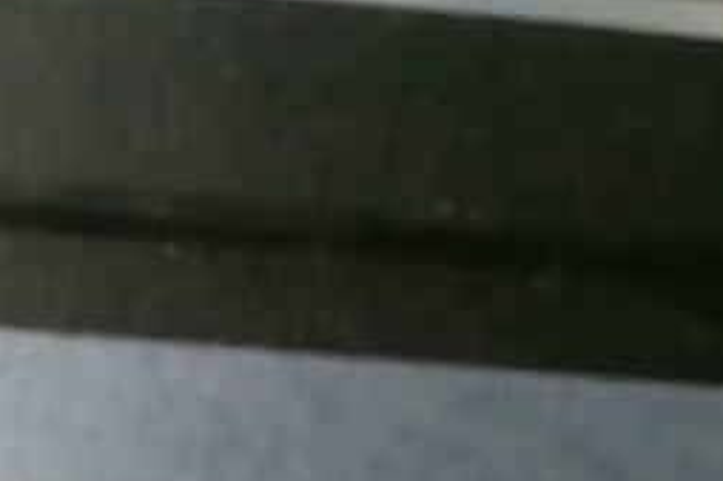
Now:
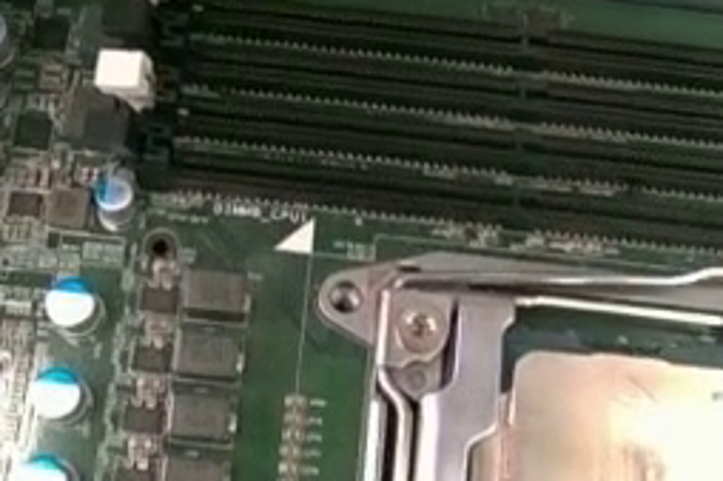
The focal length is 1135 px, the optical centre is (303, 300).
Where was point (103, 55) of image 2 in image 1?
out of view
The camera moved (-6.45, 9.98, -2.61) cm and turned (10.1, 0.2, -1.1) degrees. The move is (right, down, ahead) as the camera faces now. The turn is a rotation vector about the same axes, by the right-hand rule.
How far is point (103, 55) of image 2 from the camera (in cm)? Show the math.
Match in image 1: out of view, so can't triangulate
Depth by eye ~ 18.1 cm
